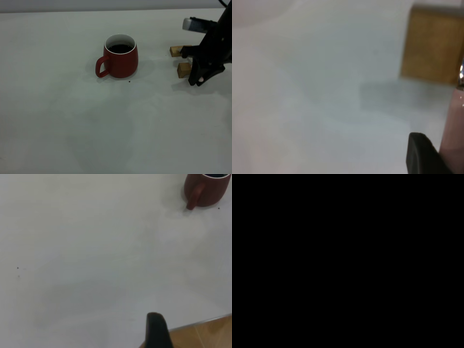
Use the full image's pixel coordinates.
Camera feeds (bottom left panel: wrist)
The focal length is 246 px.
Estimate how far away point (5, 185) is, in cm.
64.3
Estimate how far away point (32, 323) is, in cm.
48.4
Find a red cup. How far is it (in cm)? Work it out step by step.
Location: (206, 190)
Endpoints: (184, 192), (225, 192)
Apparent size = 225 - 184 = 41 px
Real size ≈ 9.1 cm
Distance from the camera = focal length × real size / apparent size = 246 × 9.1 / 41 = 54.6 cm
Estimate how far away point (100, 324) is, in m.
0.48
